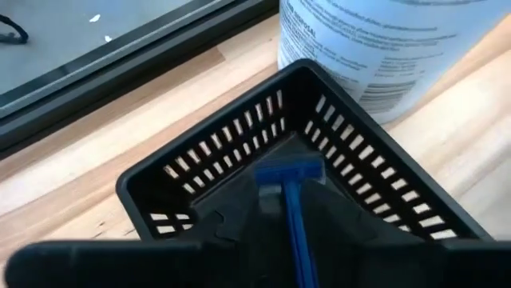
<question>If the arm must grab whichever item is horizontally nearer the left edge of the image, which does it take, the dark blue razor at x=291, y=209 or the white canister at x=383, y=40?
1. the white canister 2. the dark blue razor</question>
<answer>2</answer>
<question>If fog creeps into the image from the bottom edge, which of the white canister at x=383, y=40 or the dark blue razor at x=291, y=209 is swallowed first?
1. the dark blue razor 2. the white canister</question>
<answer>1</answer>
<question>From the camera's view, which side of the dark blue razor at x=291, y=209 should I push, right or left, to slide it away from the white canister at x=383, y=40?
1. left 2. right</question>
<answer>2</answer>
